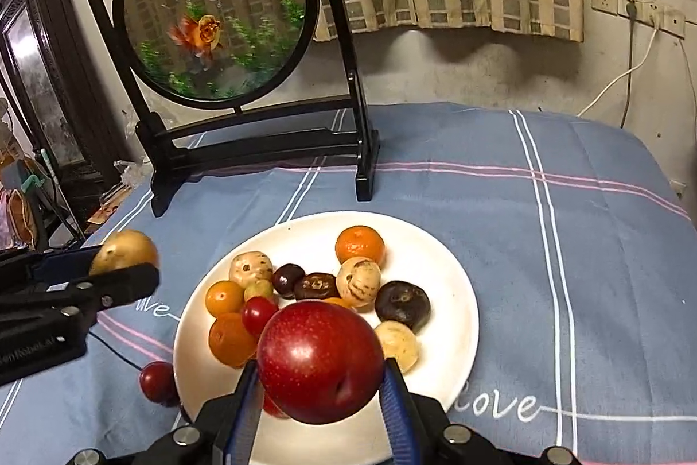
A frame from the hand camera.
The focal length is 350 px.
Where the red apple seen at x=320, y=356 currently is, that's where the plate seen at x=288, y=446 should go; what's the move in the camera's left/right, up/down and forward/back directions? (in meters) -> 0.024m right / 0.098m up / 0.132m back
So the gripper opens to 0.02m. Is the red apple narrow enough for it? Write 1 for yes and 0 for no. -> 0
